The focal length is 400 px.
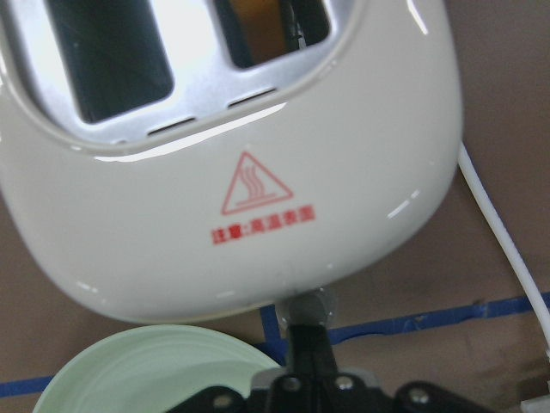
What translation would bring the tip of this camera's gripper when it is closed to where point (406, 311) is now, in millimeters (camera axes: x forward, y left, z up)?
(89, -68, -7)

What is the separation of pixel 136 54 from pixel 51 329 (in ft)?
0.714

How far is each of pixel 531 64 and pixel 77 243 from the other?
0.264m

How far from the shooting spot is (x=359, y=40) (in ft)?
0.315

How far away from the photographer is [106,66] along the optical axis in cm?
12.5

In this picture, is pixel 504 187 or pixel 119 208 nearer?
pixel 119 208

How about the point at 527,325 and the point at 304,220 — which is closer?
the point at 304,220

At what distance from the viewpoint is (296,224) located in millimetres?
98

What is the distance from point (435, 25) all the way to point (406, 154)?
0.032 meters

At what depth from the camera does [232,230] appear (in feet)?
0.323

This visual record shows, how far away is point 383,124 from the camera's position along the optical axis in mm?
97

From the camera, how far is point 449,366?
0.247m

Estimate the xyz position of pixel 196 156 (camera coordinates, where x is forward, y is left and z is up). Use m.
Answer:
(0.099, 0.021, 0.012)

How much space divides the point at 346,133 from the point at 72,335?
252 millimetres

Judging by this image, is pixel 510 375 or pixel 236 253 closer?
pixel 236 253

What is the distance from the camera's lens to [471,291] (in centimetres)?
24.5

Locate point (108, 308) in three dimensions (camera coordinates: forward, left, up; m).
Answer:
(0.107, 0.046, -0.028)

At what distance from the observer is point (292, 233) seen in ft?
0.321

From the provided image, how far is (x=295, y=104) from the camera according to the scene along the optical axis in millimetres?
97

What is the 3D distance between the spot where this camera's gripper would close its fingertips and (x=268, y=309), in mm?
97

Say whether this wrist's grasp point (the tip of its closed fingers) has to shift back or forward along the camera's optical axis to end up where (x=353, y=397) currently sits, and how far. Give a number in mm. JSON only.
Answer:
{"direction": "back", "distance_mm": 53}

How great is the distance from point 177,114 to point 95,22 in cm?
5.2

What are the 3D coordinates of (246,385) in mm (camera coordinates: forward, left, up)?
(252, 21, -115)

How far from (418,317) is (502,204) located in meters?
0.086

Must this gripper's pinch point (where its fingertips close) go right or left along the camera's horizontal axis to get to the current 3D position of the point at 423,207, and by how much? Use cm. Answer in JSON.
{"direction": "right", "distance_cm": 2.6}
